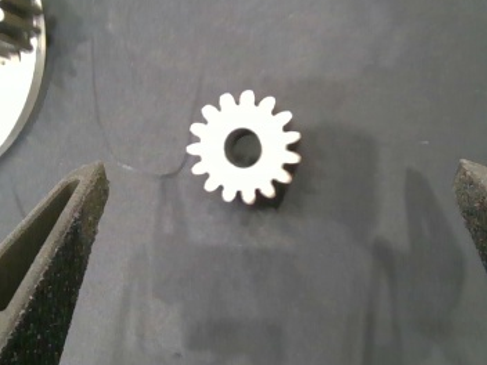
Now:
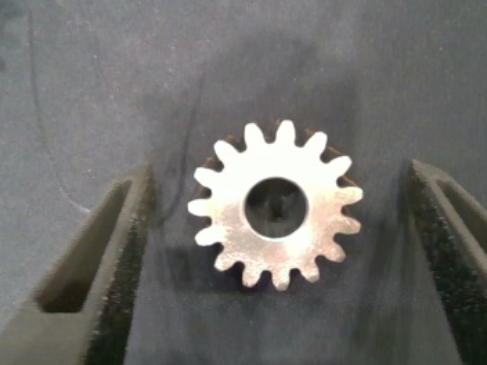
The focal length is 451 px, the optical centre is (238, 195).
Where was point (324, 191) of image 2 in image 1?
[274, 135]
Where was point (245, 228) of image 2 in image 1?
[224, 162]
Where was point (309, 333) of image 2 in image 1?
[282, 254]
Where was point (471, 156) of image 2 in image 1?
[388, 119]
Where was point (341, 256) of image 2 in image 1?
[288, 179]
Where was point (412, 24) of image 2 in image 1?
[340, 31]
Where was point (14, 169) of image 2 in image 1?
[80, 141]
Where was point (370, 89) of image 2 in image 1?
[314, 76]
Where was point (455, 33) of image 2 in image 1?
[370, 35]
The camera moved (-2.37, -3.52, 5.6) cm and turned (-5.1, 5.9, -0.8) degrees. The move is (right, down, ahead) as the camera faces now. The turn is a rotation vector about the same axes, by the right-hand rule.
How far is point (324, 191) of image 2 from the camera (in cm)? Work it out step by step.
Match in image 1: (274, 135)
Lens distortion: small
With the camera's turn undone = (274, 135) rotated by (5.1, -5.9, 0.8) degrees = (229, 94)
Parallax in y = 94 - 191 = -97 px
Pixels from centre = 94 - 195 = -101 px
Depth = (focal length · move down - pixels from centre · move ahead) / parallax = (451 · (-3.52) - (-101) · 5.6) / (-97) = (-1587.52 - (-565.6)) / (-97) = -1021.92 / (-97) = 10.5 cm
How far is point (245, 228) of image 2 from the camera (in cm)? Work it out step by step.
Match in image 1: (224, 162)
Lens distortion: small
With the camera's turn undone = (224, 162) rotated by (5.1, -5.9, 0.8) degrees = (178, 120)
Parallax in y = 120 - 228 = -108 px
Pixels from centre = 120 - 195 = -75 px
Depth = (focal length · move down - pixels from centre · move ahead) / parallax = (451 · (-3.52) - (-75) · 5.6) / (-108) = (-1587.52 - (-420)) / (-108) = -1167.52 / (-108) = 10.8 cm
